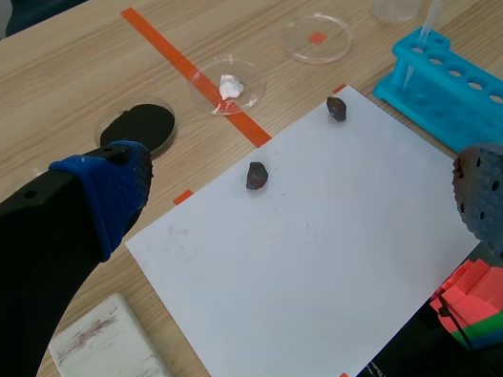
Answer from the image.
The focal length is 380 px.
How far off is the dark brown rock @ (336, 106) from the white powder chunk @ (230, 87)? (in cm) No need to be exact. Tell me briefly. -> About 12 cm apart.
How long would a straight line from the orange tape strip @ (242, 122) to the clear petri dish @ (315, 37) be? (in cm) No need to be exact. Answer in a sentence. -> It's about 17 cm.
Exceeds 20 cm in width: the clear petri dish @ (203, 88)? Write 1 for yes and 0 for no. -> 0
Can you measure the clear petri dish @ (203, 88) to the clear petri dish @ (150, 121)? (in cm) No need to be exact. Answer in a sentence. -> They're about 8 cm apart.
